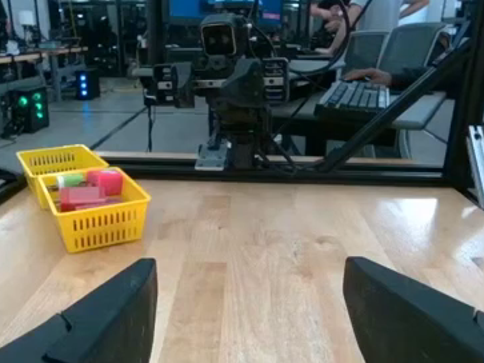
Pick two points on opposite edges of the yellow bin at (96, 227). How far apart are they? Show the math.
Physical size ~ 10.7 cm
Edge pixels: (52, 214), (148, 203)
Size in pixels = sqrt((148 - 52)**2 + (214 - 203)**2) = 97 px
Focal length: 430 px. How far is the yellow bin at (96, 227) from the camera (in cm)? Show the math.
Distance = focal length * physical size / size in pixels = 430 * 10.7 / 97 = 47.4 cm
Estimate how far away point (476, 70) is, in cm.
65.8
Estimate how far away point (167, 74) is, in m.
0.574
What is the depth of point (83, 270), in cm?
47.2
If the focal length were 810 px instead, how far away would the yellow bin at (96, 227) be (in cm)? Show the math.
Distance = focal length * physical size / size in pixels = 810 * 10.7 / 97 = 89.4 cm
